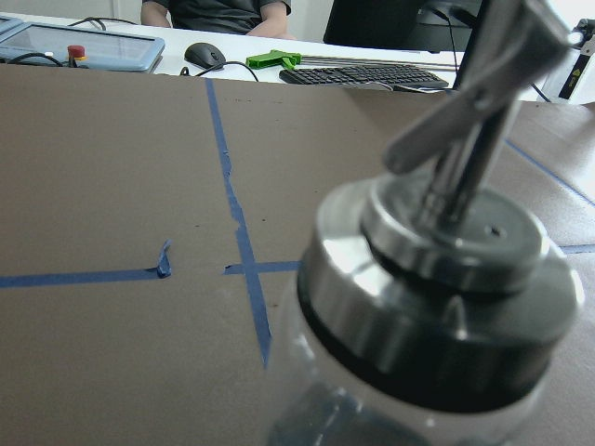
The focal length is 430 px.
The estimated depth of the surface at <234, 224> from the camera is 0.35 metres.
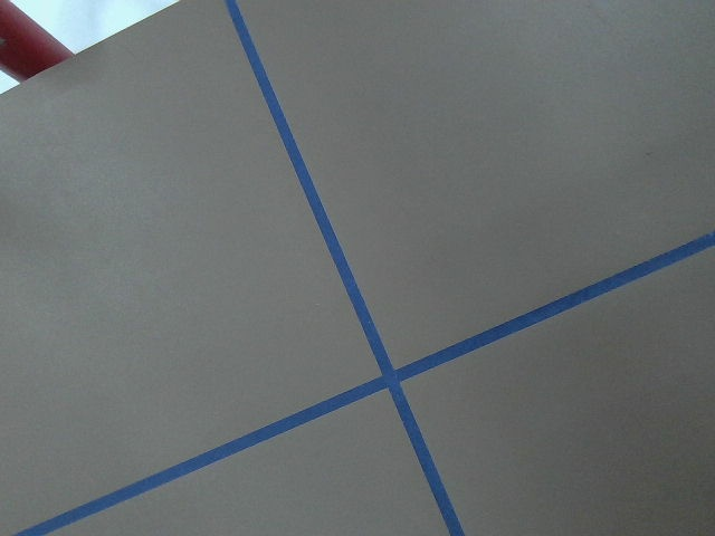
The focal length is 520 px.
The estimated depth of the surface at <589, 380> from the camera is 0.39 metres.
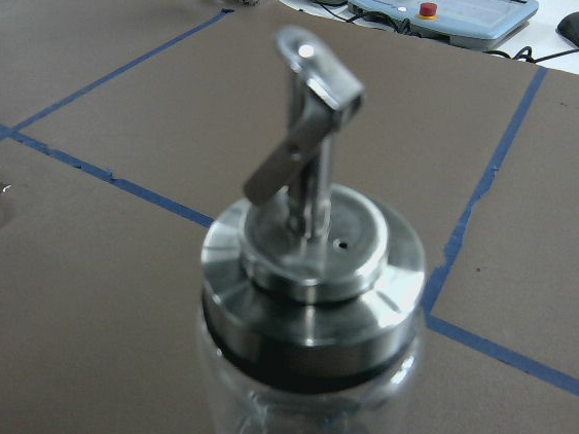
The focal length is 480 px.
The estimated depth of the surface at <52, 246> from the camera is 0.33 metres.
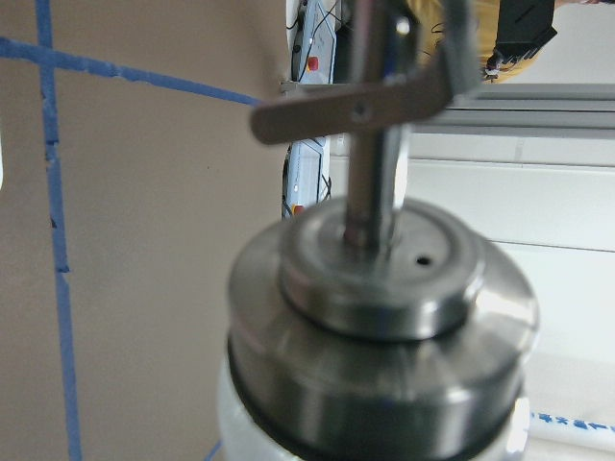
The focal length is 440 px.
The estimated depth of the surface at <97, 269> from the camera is 0.31 metres.
